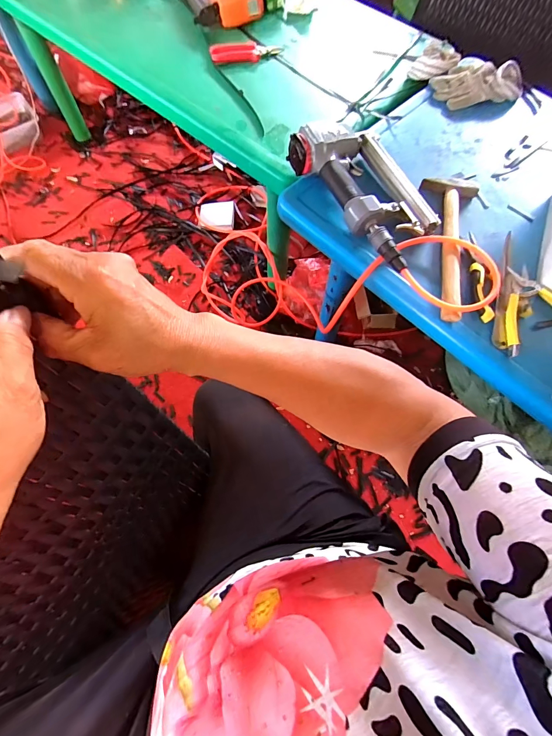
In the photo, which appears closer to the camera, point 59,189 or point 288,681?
point 288,681

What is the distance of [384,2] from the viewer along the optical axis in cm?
148.1

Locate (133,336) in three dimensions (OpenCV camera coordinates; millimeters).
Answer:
(-84, -19, 197)

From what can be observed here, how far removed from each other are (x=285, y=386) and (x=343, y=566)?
0.522ft

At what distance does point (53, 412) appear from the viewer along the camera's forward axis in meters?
0.249

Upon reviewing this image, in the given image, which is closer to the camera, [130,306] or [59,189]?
[130,306]

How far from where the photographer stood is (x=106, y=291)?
0.184 metres

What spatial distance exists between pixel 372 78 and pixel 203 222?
2.150 feet

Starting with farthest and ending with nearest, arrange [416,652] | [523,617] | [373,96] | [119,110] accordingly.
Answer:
[119,110] > [373,96] > [416,652] > [523,617]

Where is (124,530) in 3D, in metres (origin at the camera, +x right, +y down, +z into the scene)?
(-0.171, 0.184, 0.380)

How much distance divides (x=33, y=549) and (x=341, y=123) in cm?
81.1

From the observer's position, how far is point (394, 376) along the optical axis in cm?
25.2

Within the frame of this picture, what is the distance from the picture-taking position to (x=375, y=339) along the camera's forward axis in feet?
3.350

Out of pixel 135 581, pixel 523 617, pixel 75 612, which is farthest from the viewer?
pixel 135 581

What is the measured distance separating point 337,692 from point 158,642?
26.7 cm

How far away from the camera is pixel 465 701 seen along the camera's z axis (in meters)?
0.161

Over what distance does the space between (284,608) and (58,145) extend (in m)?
1.797

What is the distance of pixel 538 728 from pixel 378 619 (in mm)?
87

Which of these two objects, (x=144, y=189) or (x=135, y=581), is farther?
(x=144, y=189)

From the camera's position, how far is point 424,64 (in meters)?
0.720

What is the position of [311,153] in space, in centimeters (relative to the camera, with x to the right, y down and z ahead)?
(5.7, -34.2, 53.4)

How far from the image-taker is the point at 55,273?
17.8cm

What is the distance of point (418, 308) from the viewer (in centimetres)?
50.2
